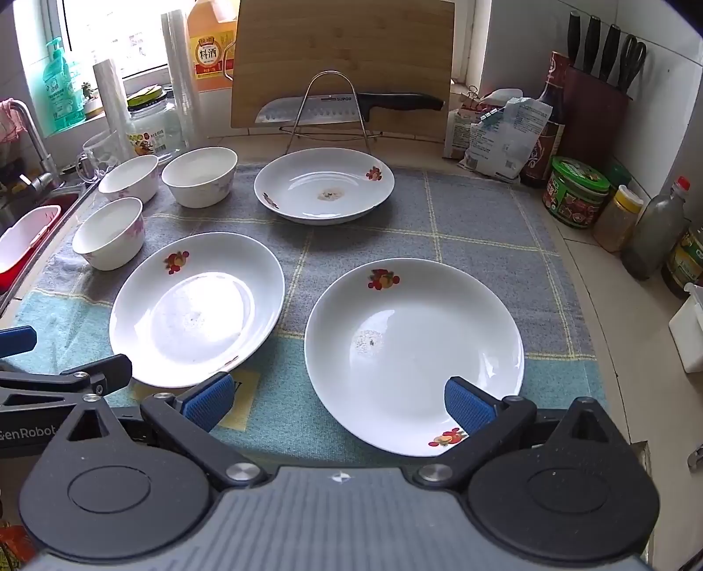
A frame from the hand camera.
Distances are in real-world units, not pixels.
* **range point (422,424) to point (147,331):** 26.6 centimeters
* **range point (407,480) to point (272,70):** 55.8 centimeters
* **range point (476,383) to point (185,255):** 31.7 centimeters
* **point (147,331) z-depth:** 28.4 centimeters
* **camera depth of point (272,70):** 42.3 centimeters
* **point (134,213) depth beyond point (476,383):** 10.8 centimeters
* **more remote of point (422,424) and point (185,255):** point (185,255)
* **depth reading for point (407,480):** 5.4 centimeters
